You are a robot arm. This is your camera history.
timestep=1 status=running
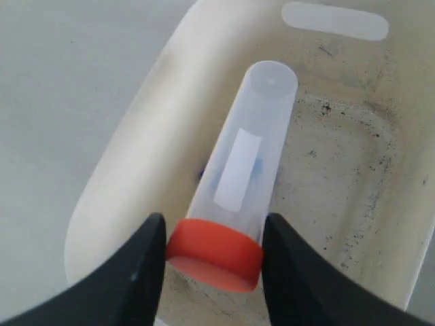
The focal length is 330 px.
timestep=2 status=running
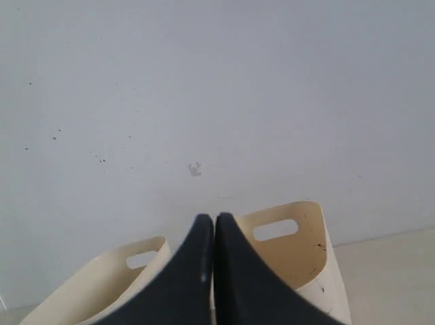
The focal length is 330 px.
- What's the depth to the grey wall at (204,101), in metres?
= 0.661
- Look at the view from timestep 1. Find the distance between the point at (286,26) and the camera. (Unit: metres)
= 0.274
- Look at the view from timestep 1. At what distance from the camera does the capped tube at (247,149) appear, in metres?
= 0.138
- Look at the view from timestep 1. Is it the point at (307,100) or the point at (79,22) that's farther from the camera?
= point at (79,22)
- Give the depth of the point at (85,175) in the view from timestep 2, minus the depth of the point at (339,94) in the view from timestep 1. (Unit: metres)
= 0.454
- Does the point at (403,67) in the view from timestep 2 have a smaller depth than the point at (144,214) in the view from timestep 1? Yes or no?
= no
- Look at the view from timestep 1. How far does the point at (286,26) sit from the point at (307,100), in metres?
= 0.096
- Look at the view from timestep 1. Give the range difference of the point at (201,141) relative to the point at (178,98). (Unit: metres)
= 0.055
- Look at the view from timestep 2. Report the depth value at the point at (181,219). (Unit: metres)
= 0.748
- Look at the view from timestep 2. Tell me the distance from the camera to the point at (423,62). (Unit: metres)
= 0.546
